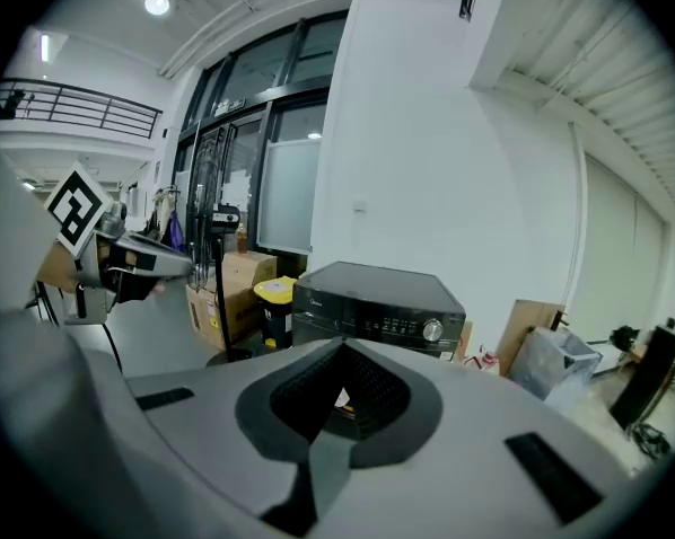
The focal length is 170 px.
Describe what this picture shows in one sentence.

A fisheye view past a grey gripper shows a dark front-loading appliance against a white wall in a bright indoor space, with cardboard boxes, a bin and a clear plastic bag nearby.

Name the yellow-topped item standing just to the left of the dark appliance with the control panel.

a black bin with a yellow lid

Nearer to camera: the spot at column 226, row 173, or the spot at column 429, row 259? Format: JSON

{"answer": "spot at column 429, row 259"}

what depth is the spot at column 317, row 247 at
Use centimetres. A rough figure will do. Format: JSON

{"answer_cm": 137}

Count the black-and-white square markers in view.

There is one black-and-white square marker.

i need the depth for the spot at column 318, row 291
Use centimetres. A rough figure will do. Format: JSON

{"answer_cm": 58}

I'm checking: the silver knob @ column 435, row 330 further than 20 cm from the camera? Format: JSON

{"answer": true}

